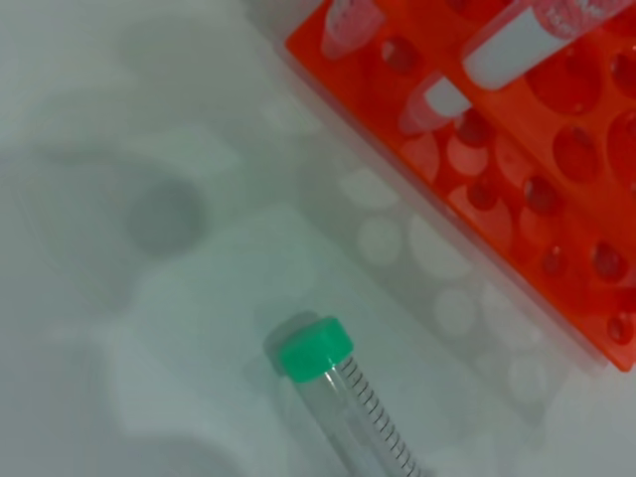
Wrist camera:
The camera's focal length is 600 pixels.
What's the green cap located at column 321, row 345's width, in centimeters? approximately 2.1 cm
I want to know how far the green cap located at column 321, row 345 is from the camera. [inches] approximately 6.8 in
